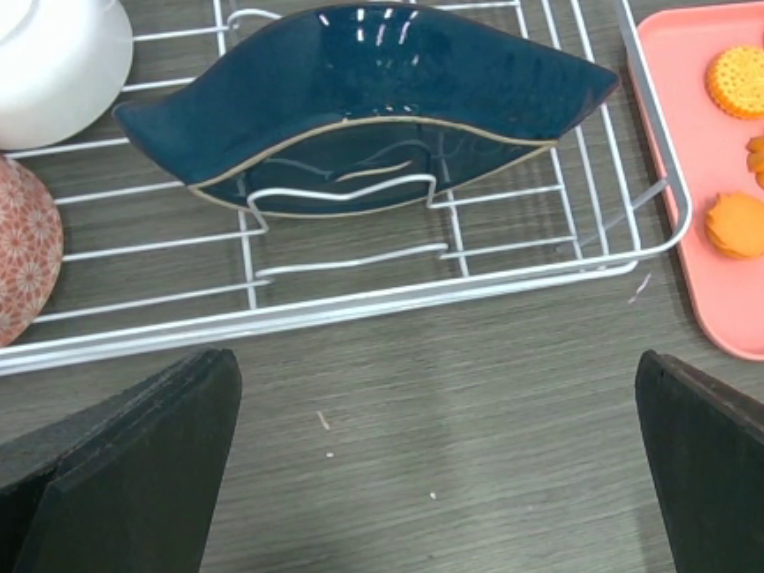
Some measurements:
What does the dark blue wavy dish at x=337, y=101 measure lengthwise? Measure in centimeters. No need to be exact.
Approximately 18 centimeters
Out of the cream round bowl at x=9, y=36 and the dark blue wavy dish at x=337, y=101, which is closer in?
The dark blue wavy dish
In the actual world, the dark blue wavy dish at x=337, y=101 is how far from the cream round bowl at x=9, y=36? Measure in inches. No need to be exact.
Approximately 7 inches
